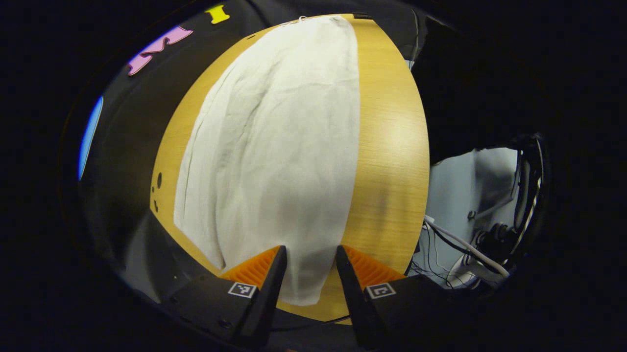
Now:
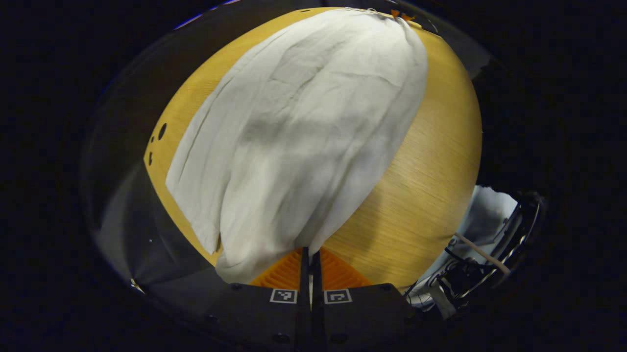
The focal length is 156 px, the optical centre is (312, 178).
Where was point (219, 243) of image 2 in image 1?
[225, 261]
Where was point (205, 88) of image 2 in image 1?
[184, 133]
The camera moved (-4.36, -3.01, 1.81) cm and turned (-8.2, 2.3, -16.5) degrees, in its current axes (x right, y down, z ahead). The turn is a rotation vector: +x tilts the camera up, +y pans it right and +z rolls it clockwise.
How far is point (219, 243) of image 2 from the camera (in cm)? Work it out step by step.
Match in image 1: (225, 261)
Lens distortion: too large to triangulate
Estimated depth: about 17.3 cm
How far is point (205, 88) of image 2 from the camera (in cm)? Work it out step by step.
Match in image 1: (184, 133)
Lens distortion: too large to triangulate
Estimated depth: about 21.7 cm
